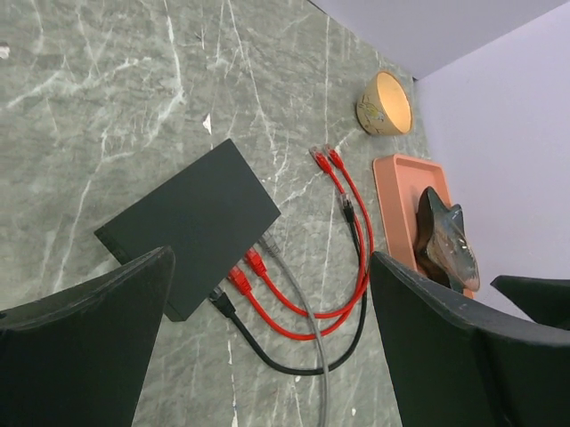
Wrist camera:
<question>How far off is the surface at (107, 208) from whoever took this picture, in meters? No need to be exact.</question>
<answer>0.29m or so.</answer>
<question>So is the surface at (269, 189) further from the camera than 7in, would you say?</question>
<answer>Yes</answer>
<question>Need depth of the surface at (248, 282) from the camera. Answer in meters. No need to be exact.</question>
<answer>It's 0.35m away.</answer>
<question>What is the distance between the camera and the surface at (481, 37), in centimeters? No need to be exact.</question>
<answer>75cm, roughly.</answer>
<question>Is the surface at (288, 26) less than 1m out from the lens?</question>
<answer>Yes</answer>
